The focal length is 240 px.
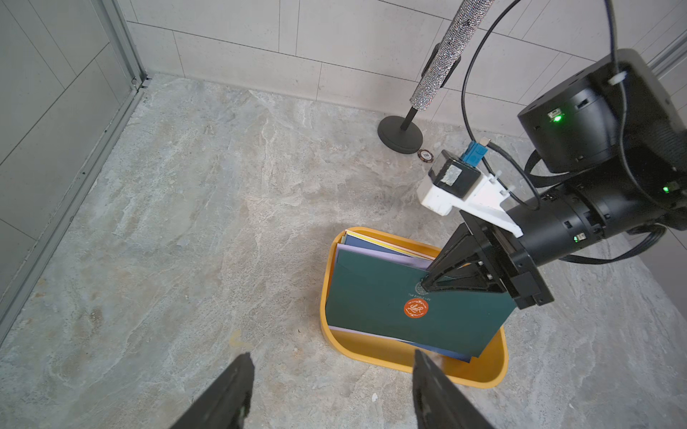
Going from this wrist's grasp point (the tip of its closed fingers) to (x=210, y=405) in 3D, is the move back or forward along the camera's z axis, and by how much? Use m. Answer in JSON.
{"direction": "back", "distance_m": 0.029}

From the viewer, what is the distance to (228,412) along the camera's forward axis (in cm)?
7.2

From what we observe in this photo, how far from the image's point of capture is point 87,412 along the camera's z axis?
0.788ft

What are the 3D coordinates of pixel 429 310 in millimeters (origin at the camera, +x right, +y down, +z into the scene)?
(115, 99, 289)

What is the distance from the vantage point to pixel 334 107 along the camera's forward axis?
1.841ft

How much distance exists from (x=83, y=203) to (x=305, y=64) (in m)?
0.46

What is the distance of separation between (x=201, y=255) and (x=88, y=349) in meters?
0.14

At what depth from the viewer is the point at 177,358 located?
27.6cm

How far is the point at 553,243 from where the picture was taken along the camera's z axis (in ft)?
0.69

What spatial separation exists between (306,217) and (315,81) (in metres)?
0.34

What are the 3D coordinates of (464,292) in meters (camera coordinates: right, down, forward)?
(0.145, 0.072, 0.269)

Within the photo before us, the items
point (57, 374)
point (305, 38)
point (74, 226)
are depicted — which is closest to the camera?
point (57, 374)

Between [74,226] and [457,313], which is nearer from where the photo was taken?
[457,313]

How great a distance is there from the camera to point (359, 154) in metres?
0.50

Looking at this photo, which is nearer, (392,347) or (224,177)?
(392,347)

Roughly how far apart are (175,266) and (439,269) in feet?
1.09

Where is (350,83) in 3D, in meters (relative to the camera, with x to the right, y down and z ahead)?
(0.038, -0.305, 0.559)

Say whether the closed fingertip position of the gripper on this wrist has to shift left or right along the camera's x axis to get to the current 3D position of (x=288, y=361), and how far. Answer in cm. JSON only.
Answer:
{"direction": "left", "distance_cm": 5.7}

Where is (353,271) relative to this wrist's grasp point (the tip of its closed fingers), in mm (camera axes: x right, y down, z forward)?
(22, 1, 183)

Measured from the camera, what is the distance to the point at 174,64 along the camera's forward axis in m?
0.51

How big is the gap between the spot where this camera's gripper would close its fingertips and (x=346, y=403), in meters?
0.24

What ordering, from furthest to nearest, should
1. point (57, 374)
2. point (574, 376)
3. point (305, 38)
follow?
point (305, 38) > point (574, 376) > point (57, 374)

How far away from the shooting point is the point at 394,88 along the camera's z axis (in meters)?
0.57

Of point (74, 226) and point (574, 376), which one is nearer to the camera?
point (74, 226)

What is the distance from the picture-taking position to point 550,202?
0.22 metres

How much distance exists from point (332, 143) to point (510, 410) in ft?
1.61

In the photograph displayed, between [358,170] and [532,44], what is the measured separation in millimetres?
464
